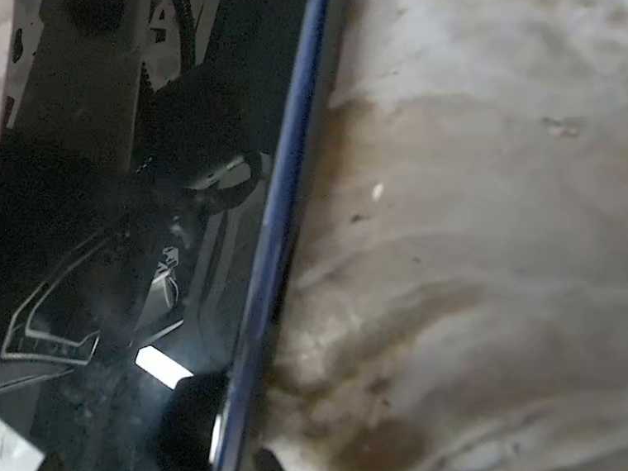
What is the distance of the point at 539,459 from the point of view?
104 millimetres

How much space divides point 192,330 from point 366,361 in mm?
32

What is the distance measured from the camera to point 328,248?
10.8 centimetres

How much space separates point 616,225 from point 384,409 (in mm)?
46

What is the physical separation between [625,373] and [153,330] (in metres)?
0.075

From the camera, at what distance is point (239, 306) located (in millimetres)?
104

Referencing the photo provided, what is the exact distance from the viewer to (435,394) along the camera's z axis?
0.350ft

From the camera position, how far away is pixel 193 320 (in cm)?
10.7

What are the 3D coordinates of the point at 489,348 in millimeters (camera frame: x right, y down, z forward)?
(26, 16, 103)

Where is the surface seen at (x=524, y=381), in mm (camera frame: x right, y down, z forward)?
(31, 20, 102)

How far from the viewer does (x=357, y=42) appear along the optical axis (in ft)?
0.327

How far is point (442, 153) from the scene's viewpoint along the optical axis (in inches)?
3.90

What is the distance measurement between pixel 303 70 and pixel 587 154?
0.042 metres

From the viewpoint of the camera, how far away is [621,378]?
0.322 ft

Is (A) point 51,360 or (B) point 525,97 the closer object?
(B) point 525,97

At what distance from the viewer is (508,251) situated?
3.90 inches

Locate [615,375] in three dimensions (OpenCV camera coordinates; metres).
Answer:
(0.041, 0.018, 0.098)

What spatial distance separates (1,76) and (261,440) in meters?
0.104

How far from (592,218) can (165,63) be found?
0.071 m
